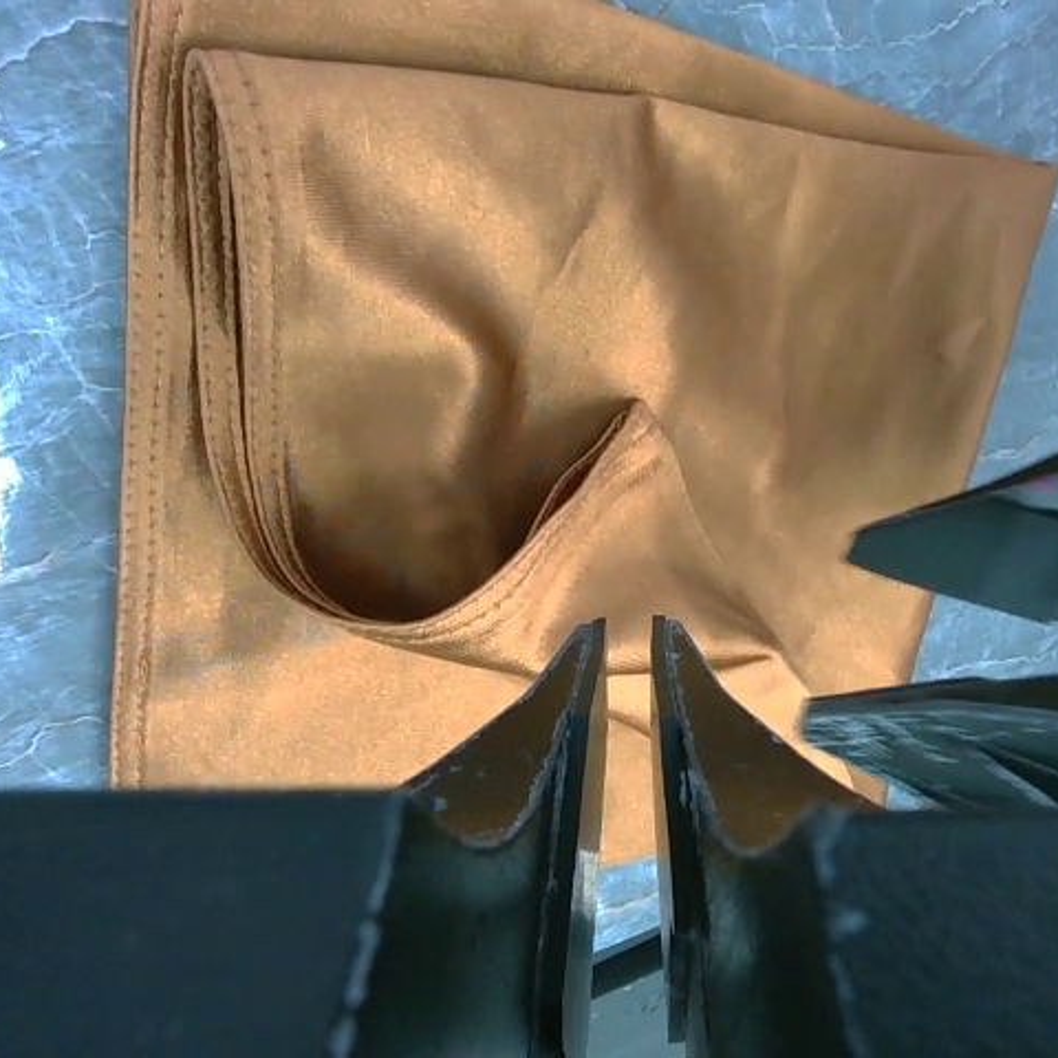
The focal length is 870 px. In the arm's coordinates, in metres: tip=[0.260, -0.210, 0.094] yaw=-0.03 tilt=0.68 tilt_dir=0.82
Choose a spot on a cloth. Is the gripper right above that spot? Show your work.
Cloth: pixel (552, 314)
Going straight down, the gripper lands at: (470, 496)
Error right in the image ≈ 0.024 m
Error up in the image ≈ 0.044 m
Image right, in the arm's axes = (cos(yaw), sin(yaw)) = (cos(-0.03), sin(-0.03)) = (1.000, -0.030)
Image up, in the arm's axes = (-sin(yaw), cos(yaw)) = (0.030, 1.000)
Move = error right × image right + error up × image up = 0.024 × (1.000, -0.030) + 0.044 × (0.030, 1.000) = (0.025, 0.043) m
Goal = tip + move = (0.260, -0.210) + (0.025, 0.043) = (0.285, -0.167) m
Distance to move = √(0.025² + 0.043²) = 0.050 m
Lined up (within 0.02 m)? 0.050 ≥ 0.02, so no
